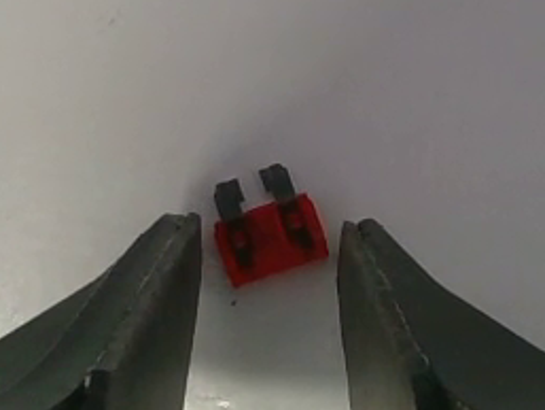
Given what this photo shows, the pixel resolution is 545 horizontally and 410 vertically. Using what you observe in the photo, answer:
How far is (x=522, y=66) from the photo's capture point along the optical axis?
14.9 centimetres

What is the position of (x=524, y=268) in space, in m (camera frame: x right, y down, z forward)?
(0.047, 0.012, 0.157)

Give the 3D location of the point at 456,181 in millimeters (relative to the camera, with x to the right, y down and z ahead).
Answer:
(34, -4, 153)

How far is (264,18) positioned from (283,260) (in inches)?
1.72

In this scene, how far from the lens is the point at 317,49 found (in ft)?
0.482

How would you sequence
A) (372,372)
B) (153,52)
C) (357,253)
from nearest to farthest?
(372,372)
(357,253)
(153,52)

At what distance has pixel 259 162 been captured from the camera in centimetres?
15.1

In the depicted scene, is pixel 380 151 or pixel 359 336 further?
pixel 380 151

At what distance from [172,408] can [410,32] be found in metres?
0.076

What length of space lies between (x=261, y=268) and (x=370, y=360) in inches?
1.97

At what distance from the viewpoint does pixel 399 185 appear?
0.153 metres

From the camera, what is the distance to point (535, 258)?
0.514 ft

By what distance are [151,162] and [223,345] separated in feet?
0.121

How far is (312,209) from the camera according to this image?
151mm

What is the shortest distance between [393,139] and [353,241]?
0.093ft

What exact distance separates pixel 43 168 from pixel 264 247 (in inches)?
1.66

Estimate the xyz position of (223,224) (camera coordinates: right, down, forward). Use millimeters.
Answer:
(-9, 3, 152)

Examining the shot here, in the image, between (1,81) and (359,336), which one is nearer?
(359,336)

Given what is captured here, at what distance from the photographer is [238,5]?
0.475 feet

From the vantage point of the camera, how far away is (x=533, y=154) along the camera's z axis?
0.499 ft

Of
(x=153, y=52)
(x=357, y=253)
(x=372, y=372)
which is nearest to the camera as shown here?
(x=372, y=372)

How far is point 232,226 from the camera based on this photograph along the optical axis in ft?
0.497

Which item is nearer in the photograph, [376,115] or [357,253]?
[357,253]
